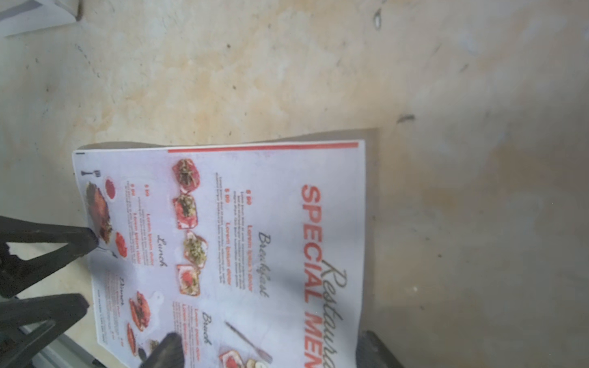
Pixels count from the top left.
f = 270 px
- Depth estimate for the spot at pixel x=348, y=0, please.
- Estimated at 8.7 centimeters.
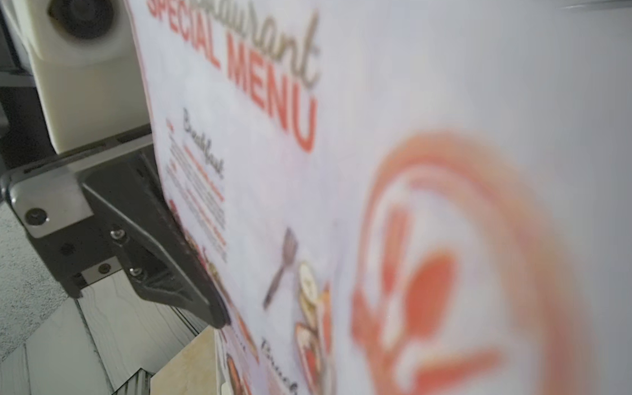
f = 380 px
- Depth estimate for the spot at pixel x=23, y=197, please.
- Estimated at 13.9 centimeters.
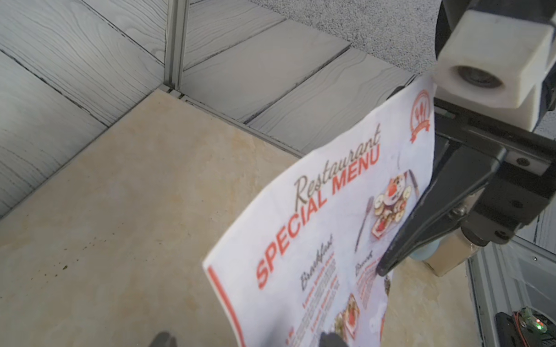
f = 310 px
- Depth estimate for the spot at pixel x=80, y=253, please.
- Estimated at 37.7 centimeters.
